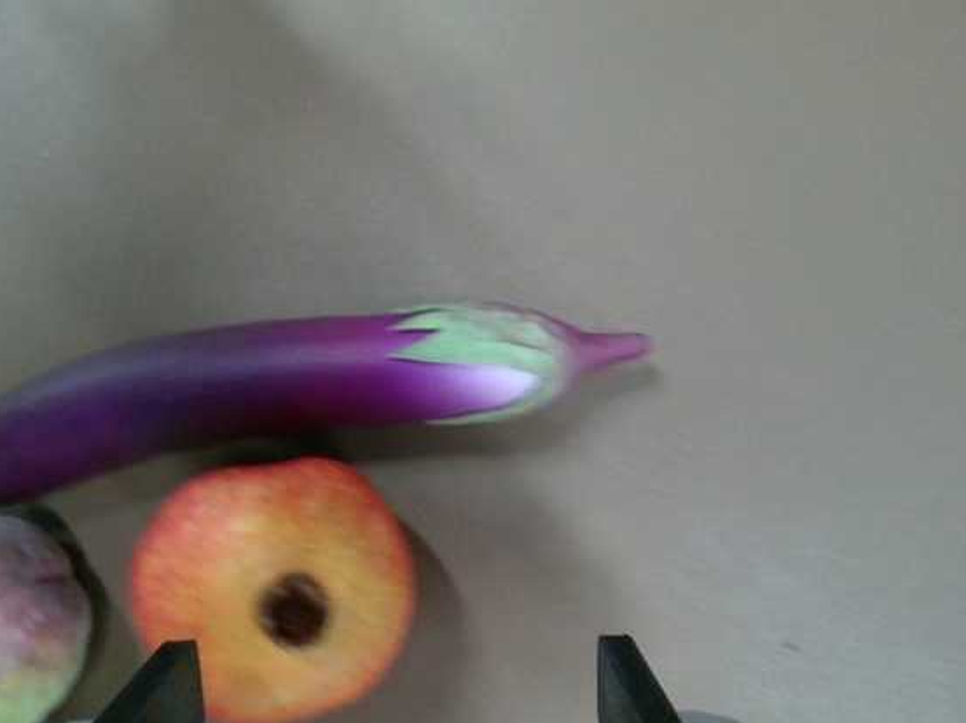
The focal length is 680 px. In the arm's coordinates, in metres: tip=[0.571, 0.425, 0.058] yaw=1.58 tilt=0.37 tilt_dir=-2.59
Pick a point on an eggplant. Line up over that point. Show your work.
Eggplant: pixel (453, 362)
Where the gripper would land: (446, 640)
Gap right in the picture ≈ 0.010 m
Gap up in the picture ≈ 0.083 m
Picture right, in the arm's axes = (cos(yaw), sin(yaw)) = (cos(1.58), sin(1.58)) = (-0.009, 1.000)
Picture up, in the arm's axes = (-sin(yaw), cos(yaw)) = (-1.000, -0.009)
Move = gap right · picture right + gap up · picture up = 0.010 · (-0.009, 1.000) + 0.083 · (-1.000, -0.009) = (-0.083, 0.009) m
Goal = tip + move = (0.571, 0.425) + (-0.083, 0.009) = (0.488, 0.434) m
Length of the move = √((-0.083)² + 0.009²) = 0.083 m
Lined up already (within 0.02 m)? 0.083 ≥ 0.02, so no
